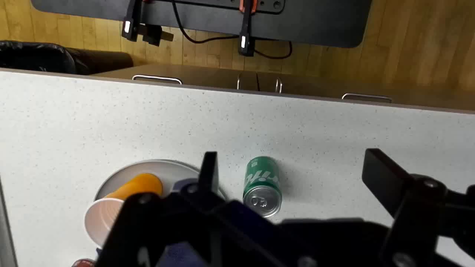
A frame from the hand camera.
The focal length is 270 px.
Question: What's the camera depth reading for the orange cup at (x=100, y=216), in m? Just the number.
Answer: 0.394

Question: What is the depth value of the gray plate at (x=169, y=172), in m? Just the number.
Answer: 0.483

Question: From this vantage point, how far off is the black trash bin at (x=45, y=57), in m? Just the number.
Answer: 0.793

